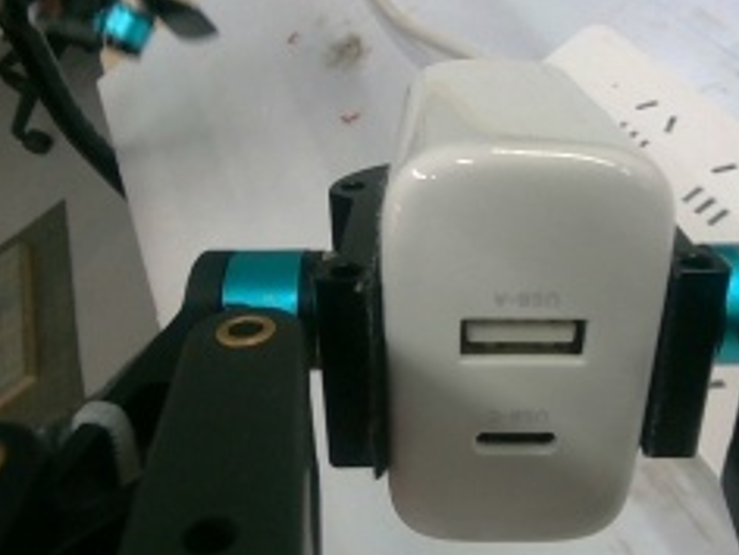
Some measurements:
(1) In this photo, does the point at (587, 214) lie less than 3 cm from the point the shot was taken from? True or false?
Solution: false
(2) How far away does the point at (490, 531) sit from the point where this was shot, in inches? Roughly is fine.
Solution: 4
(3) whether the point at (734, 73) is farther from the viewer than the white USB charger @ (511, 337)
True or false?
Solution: true
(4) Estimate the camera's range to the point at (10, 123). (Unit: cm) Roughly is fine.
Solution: 209
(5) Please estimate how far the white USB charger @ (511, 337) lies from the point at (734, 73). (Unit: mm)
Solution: 248
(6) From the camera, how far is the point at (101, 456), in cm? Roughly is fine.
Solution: 7
